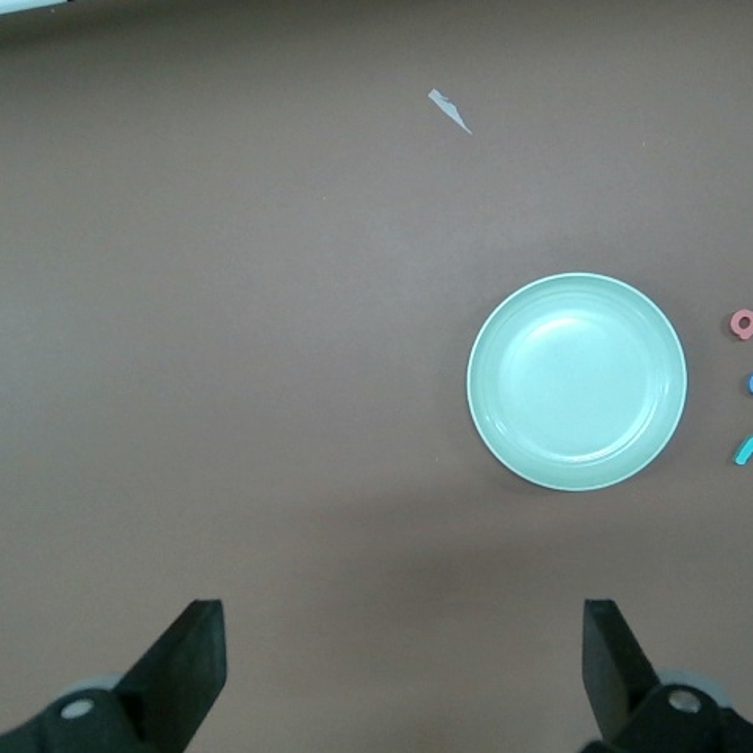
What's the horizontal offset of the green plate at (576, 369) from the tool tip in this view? right: 0.133m
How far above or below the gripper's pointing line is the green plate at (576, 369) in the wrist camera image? up: 0.040m
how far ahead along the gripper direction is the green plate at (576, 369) 0.407m
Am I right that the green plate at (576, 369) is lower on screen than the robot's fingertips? no
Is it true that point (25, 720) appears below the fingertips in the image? yes
